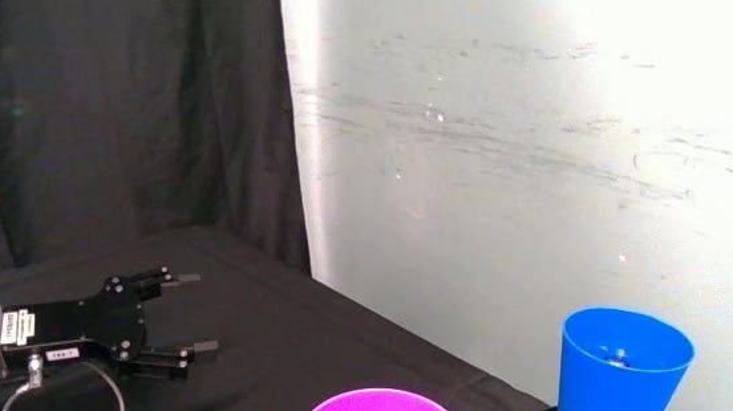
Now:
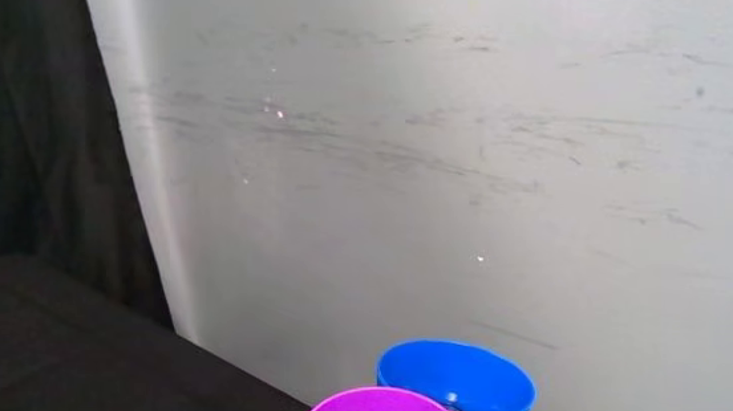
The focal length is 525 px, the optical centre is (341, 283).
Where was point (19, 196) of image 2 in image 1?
[209, 178]
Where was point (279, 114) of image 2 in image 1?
[439, 118]
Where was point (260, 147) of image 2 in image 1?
[417, 147]
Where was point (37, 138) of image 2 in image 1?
[228, 130]
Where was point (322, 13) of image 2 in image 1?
[492, 31]
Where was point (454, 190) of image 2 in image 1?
[604, 193]
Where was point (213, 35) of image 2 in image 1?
[385, 46]
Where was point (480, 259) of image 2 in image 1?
[621, 258]
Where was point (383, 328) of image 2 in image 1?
[516, 317]
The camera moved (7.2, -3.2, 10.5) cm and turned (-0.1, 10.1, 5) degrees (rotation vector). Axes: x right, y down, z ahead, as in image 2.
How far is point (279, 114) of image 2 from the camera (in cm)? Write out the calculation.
In image 1: (439, 118)
Lens distortion: small
Without the rotation = (439, 118) rotated by (0.1, -10.1, -5) degrees = (331, 116)
Disparity in x = 331 − 279 = 52 px
Pixels from centre = 331 − 341 = -10 px
Depth = (focal length × move right − pixels from centre × move ahead) ÷ disparity = (525 × 7.2 − (-10) × 10.5) ÷ 52 = (3780 − (-105)) ÷ 52 = 3885 ÷ 52 = 74.7 cm
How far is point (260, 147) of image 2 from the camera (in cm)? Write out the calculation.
In image 1: (417, 147)
Lens distortion: small
Without the rotation = (417, 147) rotated by (0.1, -10.1, -5) degrees = (312, 145)
Disparity in x = 312 − 260 = 52 px
Pixels from centre = 312 − 341 = -29 px
Depth = (focal length × move right − pixels from centre × move ahead) ÷ disparity = (525 × 7.2 − (-29) × 10.5) ÷ 52 = (3780 − (-304.5)) ÷ 52 = 4084.5 ÷ 52 = 78.5 cm
